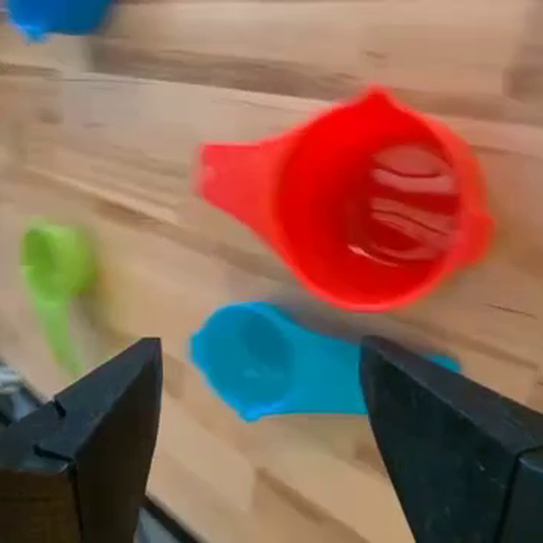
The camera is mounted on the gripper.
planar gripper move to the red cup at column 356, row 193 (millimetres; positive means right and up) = 54, 9
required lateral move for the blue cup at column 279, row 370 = right
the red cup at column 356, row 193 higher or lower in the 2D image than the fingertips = higher
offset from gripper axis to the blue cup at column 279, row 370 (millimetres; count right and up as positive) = 22, -91
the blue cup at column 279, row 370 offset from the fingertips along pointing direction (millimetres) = 140
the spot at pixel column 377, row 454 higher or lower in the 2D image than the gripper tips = lower
